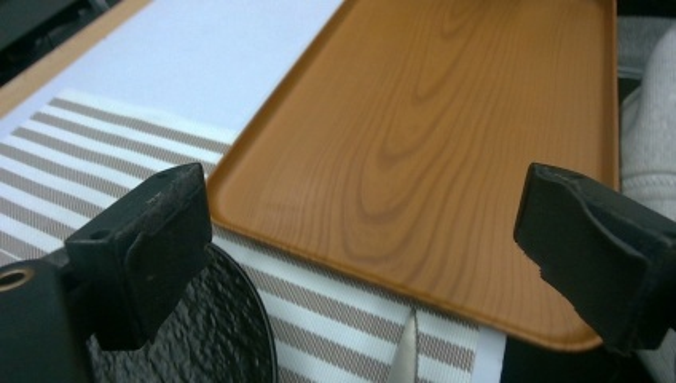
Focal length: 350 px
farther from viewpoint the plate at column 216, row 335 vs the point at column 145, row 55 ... the point at column 145, row 55
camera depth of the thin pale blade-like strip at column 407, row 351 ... 18 cm
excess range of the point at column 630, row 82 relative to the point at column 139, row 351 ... 11 cm
